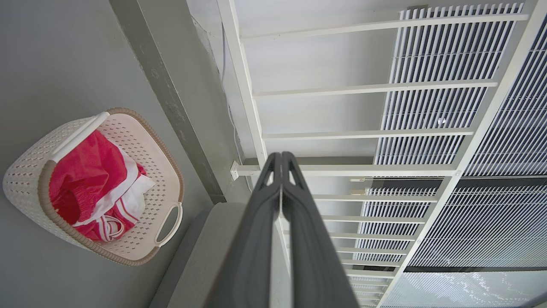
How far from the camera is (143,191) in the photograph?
0.53 m

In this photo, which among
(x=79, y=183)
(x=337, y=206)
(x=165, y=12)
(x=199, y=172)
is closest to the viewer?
(x=79, y=183)

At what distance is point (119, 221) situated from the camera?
45.5 centimetres

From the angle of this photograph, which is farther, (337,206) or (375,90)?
(337,206)

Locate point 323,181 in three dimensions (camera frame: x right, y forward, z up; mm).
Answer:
(299, 1237, -206)

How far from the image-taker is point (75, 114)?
418mm

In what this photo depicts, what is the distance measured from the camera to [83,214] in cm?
36.4

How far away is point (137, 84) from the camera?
58.1 centimetres

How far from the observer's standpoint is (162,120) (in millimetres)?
674

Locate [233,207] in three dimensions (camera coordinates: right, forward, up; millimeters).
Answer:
(-148, 761, -221)

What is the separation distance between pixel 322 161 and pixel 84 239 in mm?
1070

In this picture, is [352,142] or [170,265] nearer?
[170,265]

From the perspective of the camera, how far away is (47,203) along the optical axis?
10.09 inches

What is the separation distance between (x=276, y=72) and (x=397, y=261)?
4.188 ft

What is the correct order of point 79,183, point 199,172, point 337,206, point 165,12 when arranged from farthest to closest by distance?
point 337,206 → point 199,172 → point 165,12 → point 79,183

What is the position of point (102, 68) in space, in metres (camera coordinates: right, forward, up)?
(-0.408, 0.480, 0.187)

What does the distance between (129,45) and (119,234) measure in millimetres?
485

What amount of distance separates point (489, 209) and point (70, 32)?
5.860ft

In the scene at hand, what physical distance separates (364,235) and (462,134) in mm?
721

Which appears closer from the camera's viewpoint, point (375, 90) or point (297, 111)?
point (375, 90)

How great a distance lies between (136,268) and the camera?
54.2 centimetres

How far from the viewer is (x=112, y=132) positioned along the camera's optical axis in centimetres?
42.7

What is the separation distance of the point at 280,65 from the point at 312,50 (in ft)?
0.49
